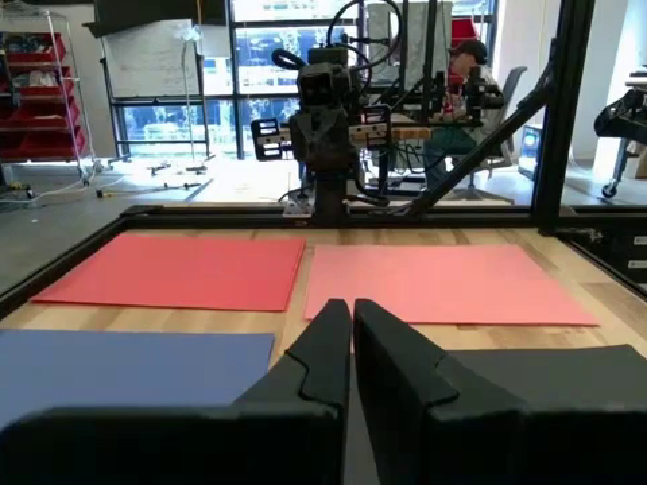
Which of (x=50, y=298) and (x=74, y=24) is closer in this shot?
(x=50, y=298)

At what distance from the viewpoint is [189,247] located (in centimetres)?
68.6

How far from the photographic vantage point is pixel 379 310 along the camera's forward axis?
9.8cm

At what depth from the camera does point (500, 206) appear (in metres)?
0.787

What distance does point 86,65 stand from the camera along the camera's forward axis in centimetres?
486.6

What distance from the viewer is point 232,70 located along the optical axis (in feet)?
15.992

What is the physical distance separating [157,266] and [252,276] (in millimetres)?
149

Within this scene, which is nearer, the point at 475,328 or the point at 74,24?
the point at 475,328

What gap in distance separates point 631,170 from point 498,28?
1692mm

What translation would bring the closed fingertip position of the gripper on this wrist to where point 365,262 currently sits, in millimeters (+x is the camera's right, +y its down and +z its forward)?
(52, 8, 508)

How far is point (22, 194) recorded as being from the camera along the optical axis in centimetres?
416.2

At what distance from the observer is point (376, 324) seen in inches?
3.52

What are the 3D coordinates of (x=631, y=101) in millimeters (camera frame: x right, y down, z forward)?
(575, -263, 821)

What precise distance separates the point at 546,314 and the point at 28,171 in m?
5.937

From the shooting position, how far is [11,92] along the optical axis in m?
3.927

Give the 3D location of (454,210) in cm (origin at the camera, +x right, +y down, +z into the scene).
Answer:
(23.5, -5.7, 78.7)

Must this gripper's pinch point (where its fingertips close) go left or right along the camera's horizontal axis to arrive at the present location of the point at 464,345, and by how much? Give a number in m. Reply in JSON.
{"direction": "right", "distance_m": 0.129}

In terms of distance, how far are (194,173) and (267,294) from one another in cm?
466.5

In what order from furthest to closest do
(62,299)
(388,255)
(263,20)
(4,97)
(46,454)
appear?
(263,20), (4,97), (388,255), (62,299), (46,454)

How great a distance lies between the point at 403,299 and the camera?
1.681ft

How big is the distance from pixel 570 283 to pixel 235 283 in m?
0.421

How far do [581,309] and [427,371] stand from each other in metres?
0.500

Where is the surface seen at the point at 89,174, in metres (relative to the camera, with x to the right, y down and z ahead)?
(-2.690, -0.782, 4.943)

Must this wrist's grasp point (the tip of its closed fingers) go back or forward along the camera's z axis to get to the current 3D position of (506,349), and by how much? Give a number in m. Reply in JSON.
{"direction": "forward", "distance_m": 0.308}

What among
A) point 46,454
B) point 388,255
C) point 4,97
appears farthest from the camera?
point 4,97

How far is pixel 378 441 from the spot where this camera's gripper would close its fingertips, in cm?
3.2

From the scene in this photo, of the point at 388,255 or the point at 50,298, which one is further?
the point at 388,255
